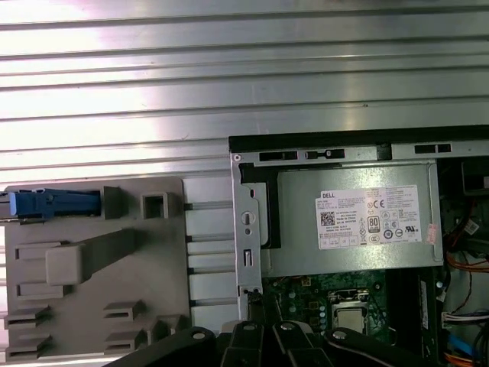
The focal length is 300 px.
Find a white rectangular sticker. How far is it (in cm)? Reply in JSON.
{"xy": [379, 215], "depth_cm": 22.2}
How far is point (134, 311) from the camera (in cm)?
34.8
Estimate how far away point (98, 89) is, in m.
0.38
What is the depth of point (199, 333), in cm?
10.2
